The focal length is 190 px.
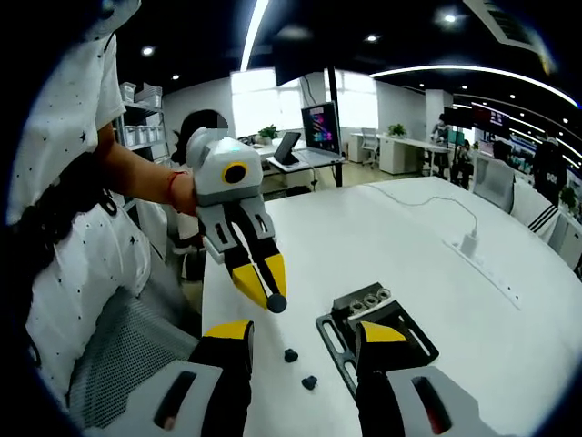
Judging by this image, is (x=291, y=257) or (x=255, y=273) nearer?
(x=255, y=273)

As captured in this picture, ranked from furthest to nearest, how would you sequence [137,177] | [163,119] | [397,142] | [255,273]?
1. [397,142]
2. [163,119]
3. [137,177]
4. [255,273]

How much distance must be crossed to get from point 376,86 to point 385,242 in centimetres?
526.2

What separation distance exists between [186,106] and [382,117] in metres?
4.770

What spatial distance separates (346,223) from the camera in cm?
51.6

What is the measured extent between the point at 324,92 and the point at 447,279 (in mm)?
4654

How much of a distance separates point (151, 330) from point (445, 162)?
4166 millimetres

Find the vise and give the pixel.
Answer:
(375, 319)

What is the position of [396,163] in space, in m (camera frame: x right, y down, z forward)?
(1.807, -1.244, 3.073)

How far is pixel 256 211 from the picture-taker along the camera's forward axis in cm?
22.1

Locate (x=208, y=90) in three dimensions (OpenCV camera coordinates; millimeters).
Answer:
(-1984, -3094, 3073)

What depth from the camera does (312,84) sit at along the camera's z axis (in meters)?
3.450

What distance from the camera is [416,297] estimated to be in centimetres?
28.1

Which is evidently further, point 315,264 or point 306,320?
point 315,264

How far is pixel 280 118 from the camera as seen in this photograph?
12.549ft

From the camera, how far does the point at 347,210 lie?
1.907 feet

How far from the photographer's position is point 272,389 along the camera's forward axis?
18.2cm

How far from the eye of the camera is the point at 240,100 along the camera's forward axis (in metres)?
3.406
